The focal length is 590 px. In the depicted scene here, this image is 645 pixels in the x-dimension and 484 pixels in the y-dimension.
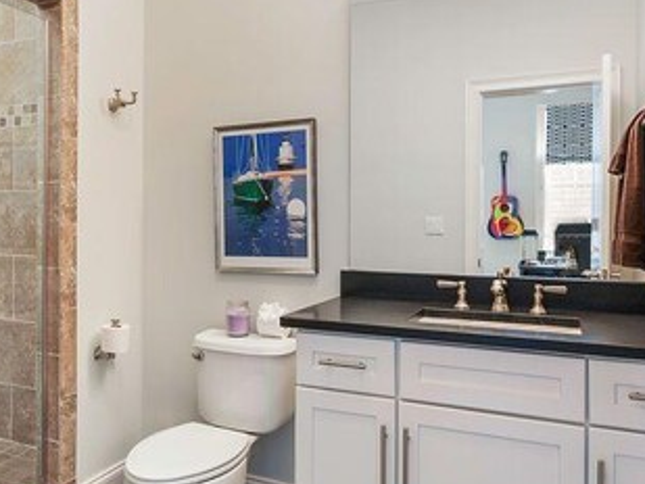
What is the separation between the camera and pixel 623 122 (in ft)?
6.68

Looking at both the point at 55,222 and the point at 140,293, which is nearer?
the point at 55,222

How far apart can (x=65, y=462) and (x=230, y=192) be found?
4.13 feet

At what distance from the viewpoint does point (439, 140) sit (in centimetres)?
224

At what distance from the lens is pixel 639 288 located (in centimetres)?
204

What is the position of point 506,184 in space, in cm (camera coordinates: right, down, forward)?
(63, -21, 217)

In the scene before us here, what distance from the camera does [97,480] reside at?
242 cm

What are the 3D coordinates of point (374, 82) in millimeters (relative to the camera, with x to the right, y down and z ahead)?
(190, -620, 2305)

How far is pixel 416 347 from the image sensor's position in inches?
68.0

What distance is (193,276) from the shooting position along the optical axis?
2612mm

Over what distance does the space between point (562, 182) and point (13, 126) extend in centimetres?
207

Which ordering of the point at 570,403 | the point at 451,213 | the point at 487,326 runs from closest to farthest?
the point at 570,403
the point at 487,326
the point at 451,213

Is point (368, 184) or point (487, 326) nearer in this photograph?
point (487, 326)

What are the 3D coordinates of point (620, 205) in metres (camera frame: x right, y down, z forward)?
(0.87, -0.11, 1.87)

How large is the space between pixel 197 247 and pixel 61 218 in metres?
0.61

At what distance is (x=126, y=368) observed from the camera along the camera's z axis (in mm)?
2606

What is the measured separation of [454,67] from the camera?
221cm

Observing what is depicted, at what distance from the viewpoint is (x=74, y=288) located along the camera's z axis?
226 centimetres

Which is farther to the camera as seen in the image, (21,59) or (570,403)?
(21,59)

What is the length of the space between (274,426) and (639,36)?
183cm

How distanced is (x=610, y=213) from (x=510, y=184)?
0.32 metres

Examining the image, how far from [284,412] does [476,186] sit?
1103 millimetres

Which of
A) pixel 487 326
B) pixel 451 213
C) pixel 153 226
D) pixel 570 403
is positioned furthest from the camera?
pixel 153 226
